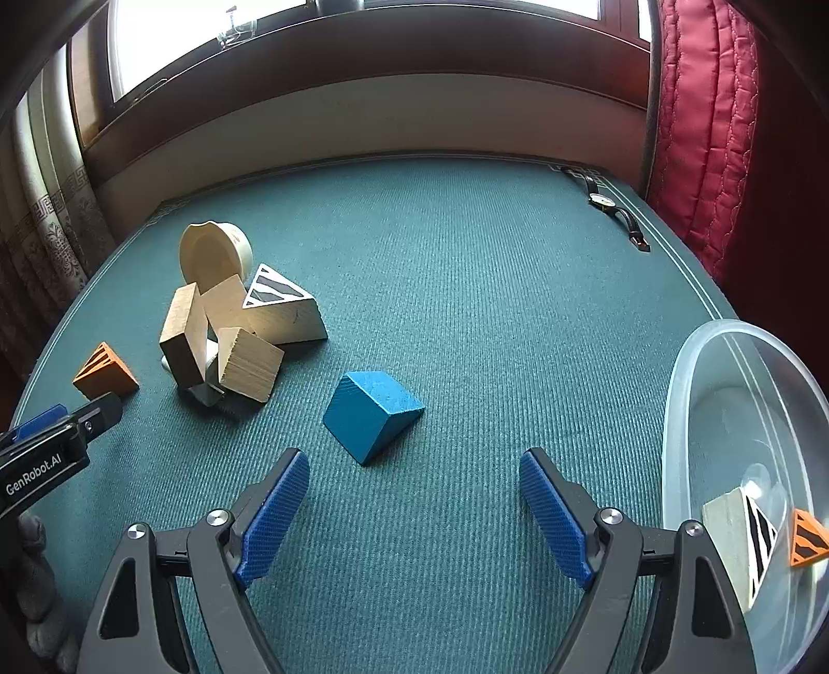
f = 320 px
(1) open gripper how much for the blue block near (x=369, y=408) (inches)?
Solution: 1.5 inches.
